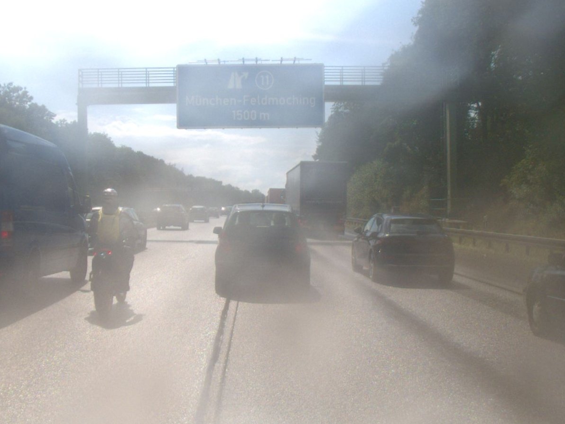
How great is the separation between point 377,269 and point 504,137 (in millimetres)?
37546

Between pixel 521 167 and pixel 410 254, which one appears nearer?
pixel 410 254

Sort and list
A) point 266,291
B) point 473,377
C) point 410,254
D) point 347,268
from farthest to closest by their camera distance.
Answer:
point 347,268 → point 410,254 → point 266,291 → point 473,377

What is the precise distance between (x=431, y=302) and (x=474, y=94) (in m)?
39.5

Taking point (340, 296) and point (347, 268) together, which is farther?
point (347, 268)

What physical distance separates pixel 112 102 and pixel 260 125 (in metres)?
8.14

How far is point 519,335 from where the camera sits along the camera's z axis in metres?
9.46

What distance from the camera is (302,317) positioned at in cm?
1078

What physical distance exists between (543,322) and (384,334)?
1983mm

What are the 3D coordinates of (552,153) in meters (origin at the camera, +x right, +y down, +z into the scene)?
(13.66, -2.80, 38.98)

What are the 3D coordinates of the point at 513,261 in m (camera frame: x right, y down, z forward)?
(7.13, 1.46, 23.84)

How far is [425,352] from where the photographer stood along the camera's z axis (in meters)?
8.30

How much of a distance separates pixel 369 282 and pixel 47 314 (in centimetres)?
744

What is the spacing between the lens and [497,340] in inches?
361

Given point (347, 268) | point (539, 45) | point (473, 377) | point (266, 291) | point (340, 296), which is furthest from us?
point (539, 45)

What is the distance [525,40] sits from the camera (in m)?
40.6

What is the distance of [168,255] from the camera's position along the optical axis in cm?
2412

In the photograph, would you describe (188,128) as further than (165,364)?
Yes

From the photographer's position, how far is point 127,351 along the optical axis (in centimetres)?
819

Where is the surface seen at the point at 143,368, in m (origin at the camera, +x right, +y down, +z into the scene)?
(-1.34, 1.43, 7.35)

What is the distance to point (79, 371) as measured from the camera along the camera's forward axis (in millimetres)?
7057

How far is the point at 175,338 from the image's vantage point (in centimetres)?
897

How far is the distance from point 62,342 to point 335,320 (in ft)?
12.5
